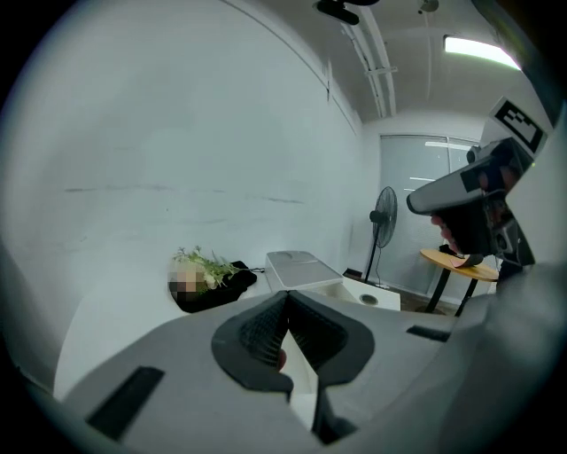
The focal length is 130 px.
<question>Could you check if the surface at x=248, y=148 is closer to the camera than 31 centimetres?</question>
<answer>No</answer>
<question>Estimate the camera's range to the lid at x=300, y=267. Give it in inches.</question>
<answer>Its depth is about 17.7 inches.</answer>
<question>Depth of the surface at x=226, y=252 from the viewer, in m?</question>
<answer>Somewhere near 0.502 metres.</answer>
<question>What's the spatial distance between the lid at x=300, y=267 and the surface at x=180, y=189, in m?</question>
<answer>It comes to 0.469 metres.</answer>
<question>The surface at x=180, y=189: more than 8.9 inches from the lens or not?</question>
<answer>Yes</answer>
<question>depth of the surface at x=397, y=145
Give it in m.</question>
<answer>Around 1.521 metres.</answer>
